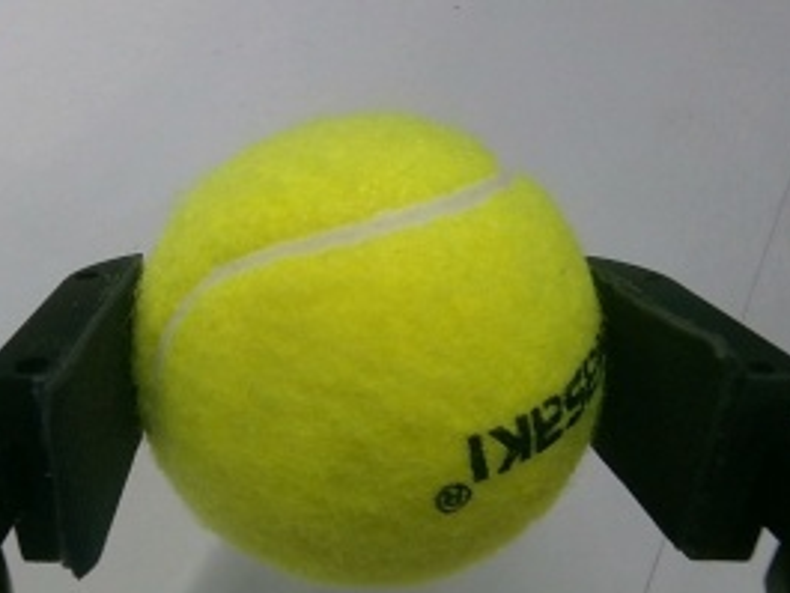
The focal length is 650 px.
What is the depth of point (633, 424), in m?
0.10
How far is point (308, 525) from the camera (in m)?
0.09
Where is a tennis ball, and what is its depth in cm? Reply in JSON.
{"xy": [368, 362], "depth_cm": 7.8}
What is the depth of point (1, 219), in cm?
20.5
